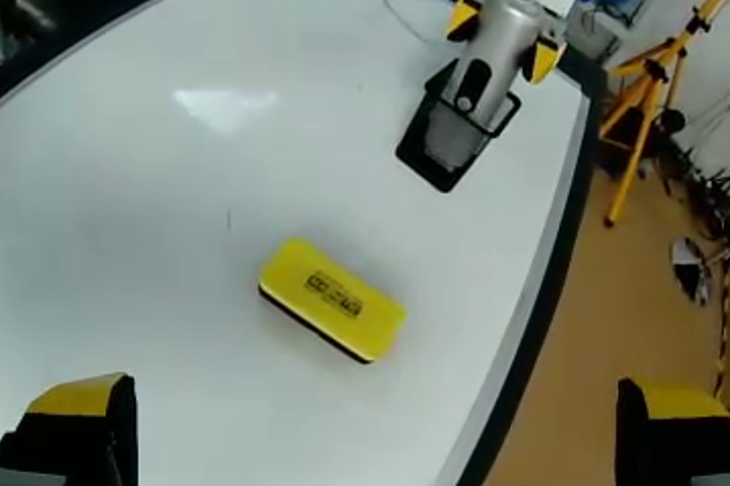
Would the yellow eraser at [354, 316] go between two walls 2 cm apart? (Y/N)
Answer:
N.
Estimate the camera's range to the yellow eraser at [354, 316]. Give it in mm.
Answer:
305 mm.
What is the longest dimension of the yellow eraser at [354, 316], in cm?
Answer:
11.2 cm.
